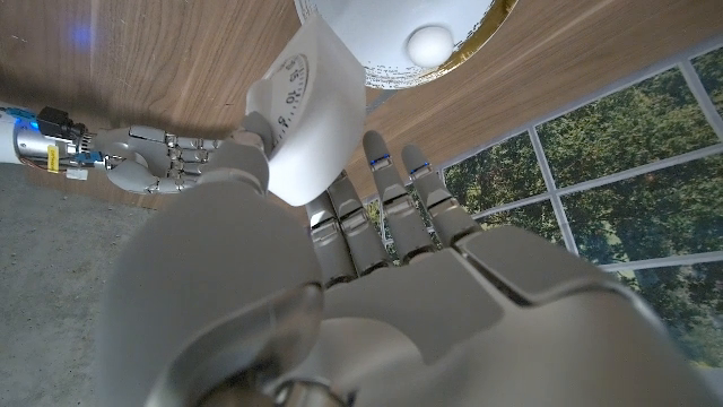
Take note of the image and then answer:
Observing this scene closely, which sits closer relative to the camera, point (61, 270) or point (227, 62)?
point (227, 62)

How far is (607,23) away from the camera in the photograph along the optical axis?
1.114ft

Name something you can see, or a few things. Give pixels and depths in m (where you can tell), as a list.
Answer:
- plate (465, 40): 0.343 m
- timer (306, 126)
- white egg (432, 46): 0.320 m

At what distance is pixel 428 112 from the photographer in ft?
1.561

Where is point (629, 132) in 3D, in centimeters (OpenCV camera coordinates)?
(44.9, -11.5, 41.5)

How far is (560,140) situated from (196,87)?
0.645m

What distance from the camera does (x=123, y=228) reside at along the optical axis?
2.465ft

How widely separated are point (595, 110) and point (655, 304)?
29.8cm

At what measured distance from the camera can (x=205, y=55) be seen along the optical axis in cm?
35.9

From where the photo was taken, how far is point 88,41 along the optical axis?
33.4 cm

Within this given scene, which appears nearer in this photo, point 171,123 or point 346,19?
point 346,19

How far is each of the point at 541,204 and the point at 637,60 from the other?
236 millimetres

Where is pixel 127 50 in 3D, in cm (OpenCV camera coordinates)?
(-31.4, -20.0, 34.7)

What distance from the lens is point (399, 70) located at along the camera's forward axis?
0.380 m

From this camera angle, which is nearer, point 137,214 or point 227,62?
point 227,62

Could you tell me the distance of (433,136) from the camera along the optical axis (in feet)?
1.766

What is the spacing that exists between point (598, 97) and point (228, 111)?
0.653 metres

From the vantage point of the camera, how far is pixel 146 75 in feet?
1.253
